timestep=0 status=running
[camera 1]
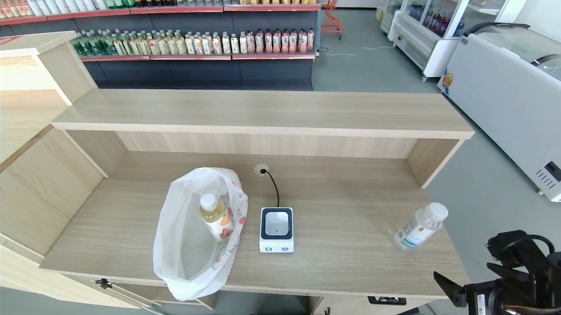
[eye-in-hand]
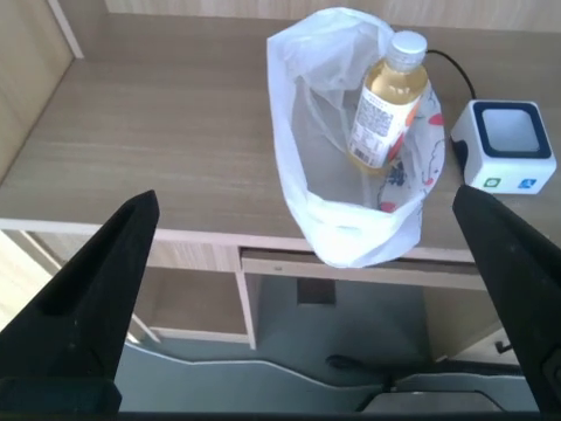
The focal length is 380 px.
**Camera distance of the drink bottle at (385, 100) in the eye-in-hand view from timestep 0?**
0.439m

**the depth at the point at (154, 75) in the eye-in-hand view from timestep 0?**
0.641m

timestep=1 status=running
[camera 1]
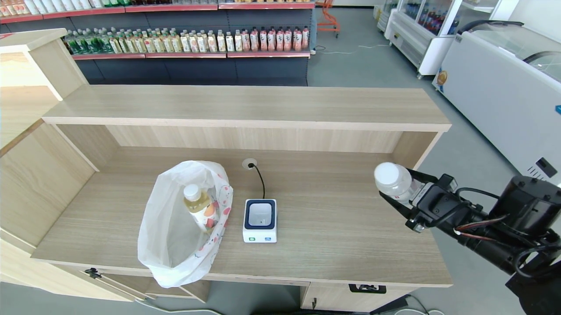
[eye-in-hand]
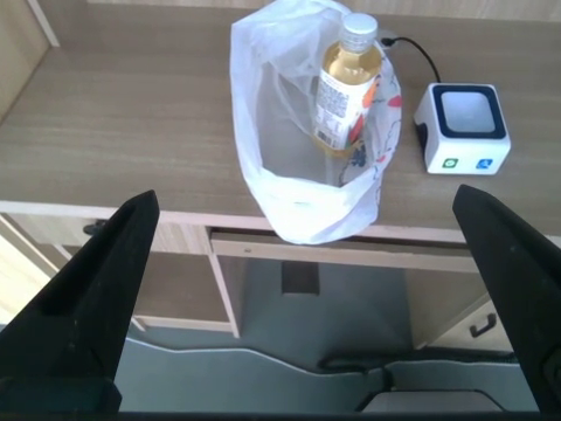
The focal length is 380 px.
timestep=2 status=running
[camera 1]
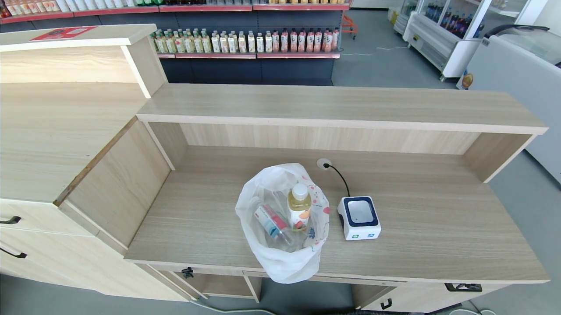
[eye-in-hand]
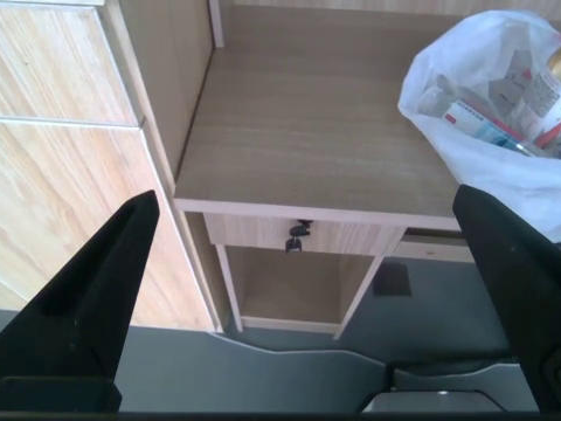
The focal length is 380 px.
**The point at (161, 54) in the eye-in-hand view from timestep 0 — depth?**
0.673m

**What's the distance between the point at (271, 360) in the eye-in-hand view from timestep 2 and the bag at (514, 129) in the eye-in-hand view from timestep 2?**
0.822m

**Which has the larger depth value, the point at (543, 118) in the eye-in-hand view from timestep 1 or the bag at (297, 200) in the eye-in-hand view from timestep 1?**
the point at (543, 118) in the eye-in-hand view from timestep 1

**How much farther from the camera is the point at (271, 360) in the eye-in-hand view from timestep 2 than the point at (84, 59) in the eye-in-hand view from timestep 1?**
0.423m

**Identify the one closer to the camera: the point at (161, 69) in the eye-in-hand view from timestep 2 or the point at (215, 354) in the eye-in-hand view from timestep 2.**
the point at (161, 69) in the eye-in-hand view from timestep 2

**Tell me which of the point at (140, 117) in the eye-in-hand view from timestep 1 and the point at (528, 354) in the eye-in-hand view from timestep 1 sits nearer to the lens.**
the point at (528, 354) in the eye-in-hand view from timestep 1

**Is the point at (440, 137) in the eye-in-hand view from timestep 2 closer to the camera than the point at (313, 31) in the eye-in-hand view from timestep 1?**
yes

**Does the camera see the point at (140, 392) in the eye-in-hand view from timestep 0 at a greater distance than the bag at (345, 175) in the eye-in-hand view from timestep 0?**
yes

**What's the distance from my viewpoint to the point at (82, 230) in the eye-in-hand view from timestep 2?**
0.609m

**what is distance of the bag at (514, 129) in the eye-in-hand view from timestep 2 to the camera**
0.555m

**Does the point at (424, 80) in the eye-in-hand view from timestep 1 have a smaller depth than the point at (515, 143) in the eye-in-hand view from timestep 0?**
no

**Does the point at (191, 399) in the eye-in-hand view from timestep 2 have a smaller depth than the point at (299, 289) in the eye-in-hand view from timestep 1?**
yes

